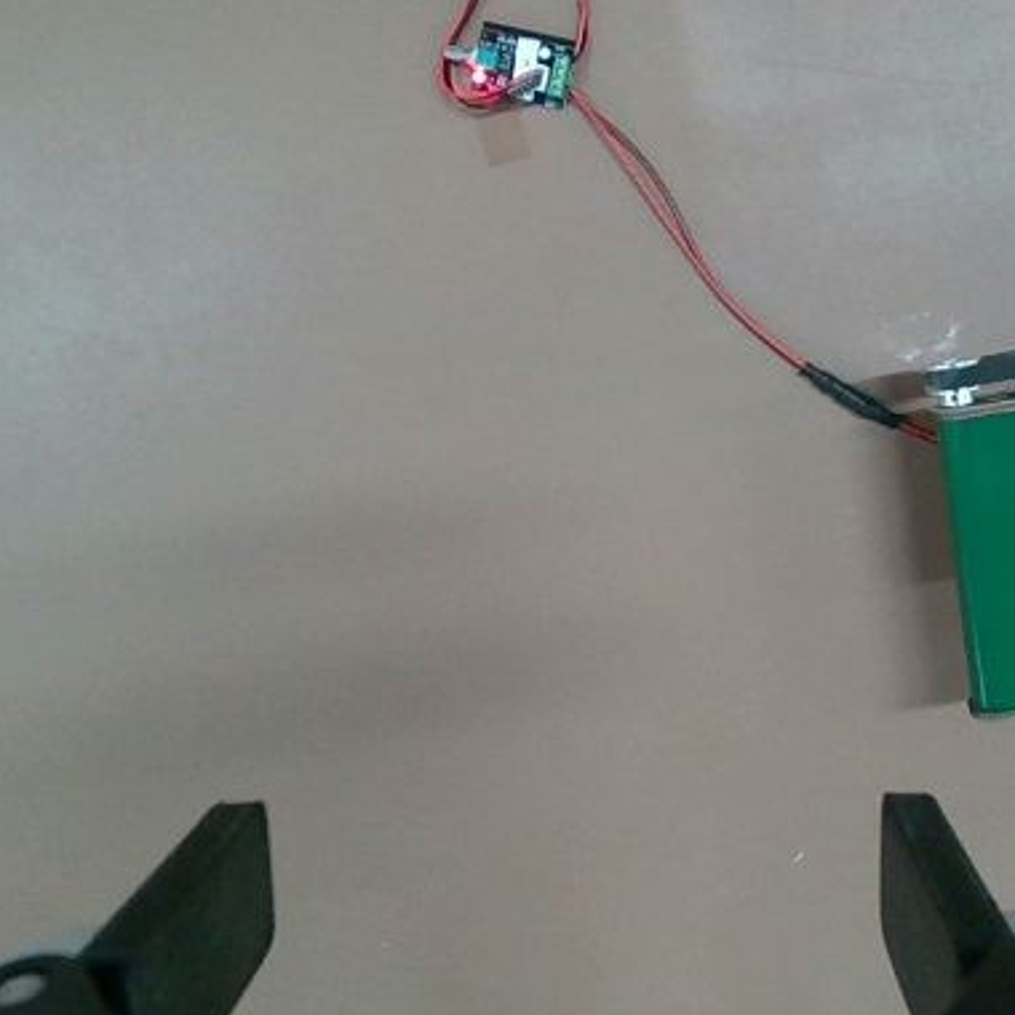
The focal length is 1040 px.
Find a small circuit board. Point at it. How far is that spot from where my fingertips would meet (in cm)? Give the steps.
Where the fingertips would meet: pixel (581, 822), depth ~ 16.4 cm
Small circuit board: pixel (511, 57), depth ~ 52.8 cm
Forward = object depth - fingertip depth = 52.8 - 16.4 = 36.4 cm
Right of the fingertips ~ -5.9 cm
Down from the fingertips ~ -25.3 cm
Straight-line distance = sqrt(forward**2 + right**2 + down**2) = sqrt(36.4**2 + (-5.9)**2 + (-25.3)**2) = 44.7 cm
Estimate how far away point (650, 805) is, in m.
0.594
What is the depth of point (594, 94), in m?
0.541
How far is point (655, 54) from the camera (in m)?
0.538
